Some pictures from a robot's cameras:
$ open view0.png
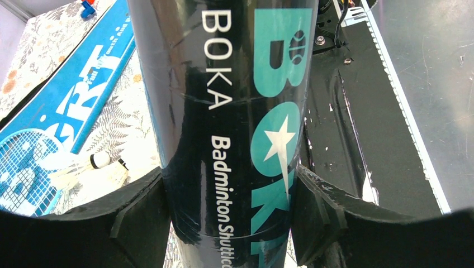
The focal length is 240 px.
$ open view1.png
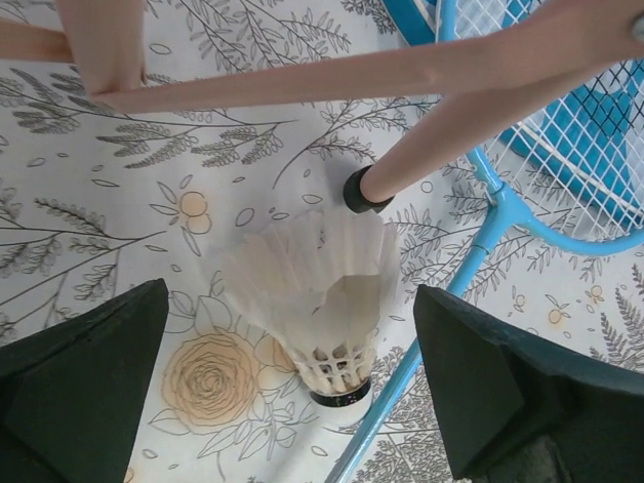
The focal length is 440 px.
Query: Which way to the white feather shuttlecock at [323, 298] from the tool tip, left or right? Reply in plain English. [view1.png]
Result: Aligning the TCP with the white feather shuttlecock at [323, 298] requires a shift to the right.
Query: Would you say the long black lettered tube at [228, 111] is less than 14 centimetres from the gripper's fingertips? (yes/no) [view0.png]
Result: Yes
